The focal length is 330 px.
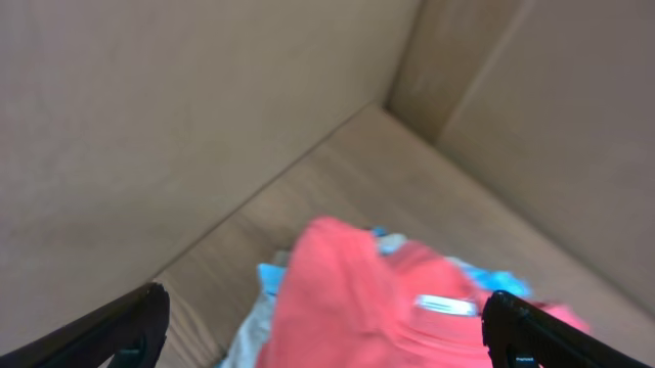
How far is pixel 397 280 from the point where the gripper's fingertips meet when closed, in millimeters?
124

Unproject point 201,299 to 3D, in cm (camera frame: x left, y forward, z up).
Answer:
(14.1, 36.7, -12.6)

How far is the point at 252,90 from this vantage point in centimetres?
27.8

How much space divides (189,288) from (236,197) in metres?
0.114

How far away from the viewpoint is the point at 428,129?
49.3 cm

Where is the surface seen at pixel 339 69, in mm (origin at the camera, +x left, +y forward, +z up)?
(-11, 362, 127)

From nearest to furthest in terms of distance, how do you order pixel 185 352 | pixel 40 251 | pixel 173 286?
1. pixel 40 251
2. pixel 185 352
3. pixel 173 286

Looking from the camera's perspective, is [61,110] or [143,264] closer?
[61,110]

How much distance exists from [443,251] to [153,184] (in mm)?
334

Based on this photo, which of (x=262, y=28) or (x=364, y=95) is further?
(x=364, y=95)

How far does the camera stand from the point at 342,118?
467 millimetres

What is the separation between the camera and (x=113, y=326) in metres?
0.071

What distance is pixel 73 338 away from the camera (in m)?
0.062

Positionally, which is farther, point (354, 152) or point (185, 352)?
point (354, 152)

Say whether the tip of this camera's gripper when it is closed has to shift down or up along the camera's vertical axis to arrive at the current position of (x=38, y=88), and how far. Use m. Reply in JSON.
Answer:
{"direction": "up", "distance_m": 0.080}

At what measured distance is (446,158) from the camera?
48.6cm

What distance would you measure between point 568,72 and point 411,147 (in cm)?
21.2

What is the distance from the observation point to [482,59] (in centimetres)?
36.3

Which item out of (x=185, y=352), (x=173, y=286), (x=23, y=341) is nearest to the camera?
(x=23, y=341)

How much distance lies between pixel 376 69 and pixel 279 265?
10.74 inches

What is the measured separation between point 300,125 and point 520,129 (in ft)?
0.830

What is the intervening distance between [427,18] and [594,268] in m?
0.378

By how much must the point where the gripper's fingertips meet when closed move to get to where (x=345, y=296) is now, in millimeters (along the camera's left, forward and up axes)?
(-11, 100, -32)

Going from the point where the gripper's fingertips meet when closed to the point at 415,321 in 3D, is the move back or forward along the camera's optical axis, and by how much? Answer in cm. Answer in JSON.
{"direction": "forward", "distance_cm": 10.7}

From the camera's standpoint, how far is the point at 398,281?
0.683ft

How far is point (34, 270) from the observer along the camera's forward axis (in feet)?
0.765

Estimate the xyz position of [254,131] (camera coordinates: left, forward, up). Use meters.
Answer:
(0.073, 0.324, 0.053)
